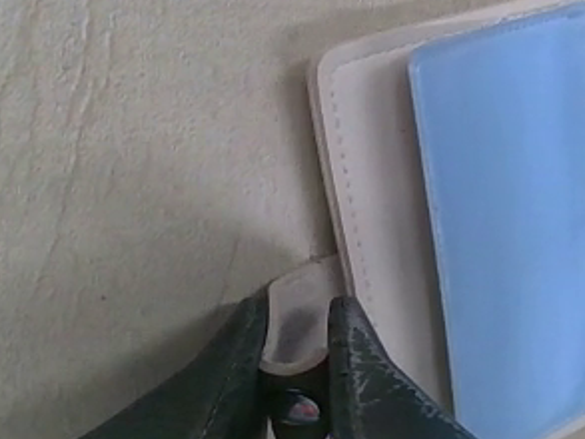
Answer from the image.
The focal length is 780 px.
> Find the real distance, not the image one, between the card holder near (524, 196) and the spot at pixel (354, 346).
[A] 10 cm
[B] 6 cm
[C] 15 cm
B
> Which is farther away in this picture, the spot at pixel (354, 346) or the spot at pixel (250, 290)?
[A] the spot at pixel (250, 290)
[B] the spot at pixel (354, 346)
A
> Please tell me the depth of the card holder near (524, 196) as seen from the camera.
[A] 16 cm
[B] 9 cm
A
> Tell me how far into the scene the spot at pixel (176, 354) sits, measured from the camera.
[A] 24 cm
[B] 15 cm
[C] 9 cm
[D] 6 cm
B
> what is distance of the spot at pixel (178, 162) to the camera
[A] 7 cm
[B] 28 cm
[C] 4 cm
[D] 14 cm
D
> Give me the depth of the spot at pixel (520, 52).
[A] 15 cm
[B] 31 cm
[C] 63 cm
A
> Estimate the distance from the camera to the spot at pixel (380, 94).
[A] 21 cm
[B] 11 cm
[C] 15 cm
C
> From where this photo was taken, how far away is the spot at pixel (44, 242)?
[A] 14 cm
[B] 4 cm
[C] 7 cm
A
